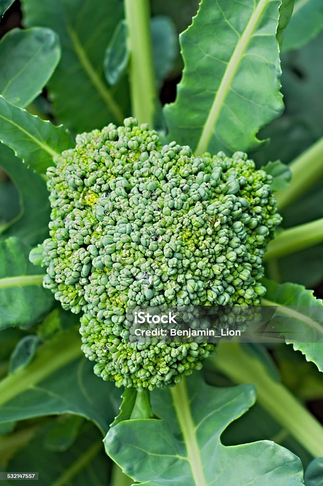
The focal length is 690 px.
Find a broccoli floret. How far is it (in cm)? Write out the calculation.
Location: (152, 242)
Edge pixels: (111, 378), (179, 145)
Size in the image = √((179 − 111)² + (378 − 145)²) = 243 px
True size ≈ 11.5 cm
Distance from the camera = focal length × true size / size in the image = 690 × 11.5 / 243 = 32.7 cm
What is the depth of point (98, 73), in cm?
41.4
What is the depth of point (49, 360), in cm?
38.5
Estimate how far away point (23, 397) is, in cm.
37.1
